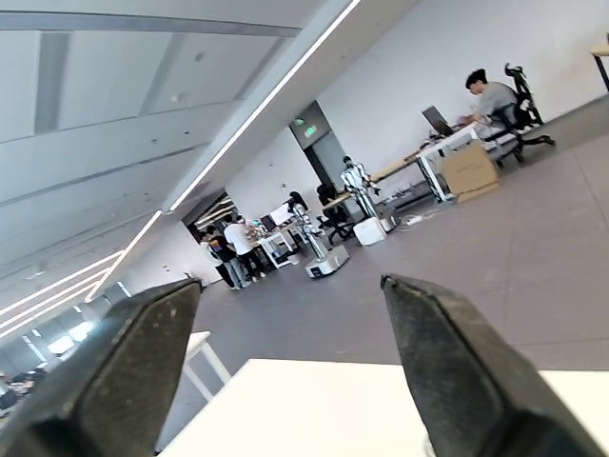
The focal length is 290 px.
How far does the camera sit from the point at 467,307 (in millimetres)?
68

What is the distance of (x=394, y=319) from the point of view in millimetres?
91

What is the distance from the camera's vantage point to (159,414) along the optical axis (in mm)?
72

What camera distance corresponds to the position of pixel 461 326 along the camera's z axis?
0.063 metres

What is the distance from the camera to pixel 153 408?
6.9 centimetres

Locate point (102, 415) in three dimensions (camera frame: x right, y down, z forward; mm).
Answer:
(-38, 31, 55)

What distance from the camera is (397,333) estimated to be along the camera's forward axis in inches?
3.54

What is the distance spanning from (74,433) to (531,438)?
0.079 m

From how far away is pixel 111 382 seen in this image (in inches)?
2.27

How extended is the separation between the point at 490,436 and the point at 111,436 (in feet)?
0.238

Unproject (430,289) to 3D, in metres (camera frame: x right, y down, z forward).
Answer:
(0.035, 0.009, 0.076)

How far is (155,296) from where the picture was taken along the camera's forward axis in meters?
0.074

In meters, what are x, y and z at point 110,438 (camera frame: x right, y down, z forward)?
(-0.037, 0.036, 0.057)

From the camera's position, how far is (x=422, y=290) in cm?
7.7
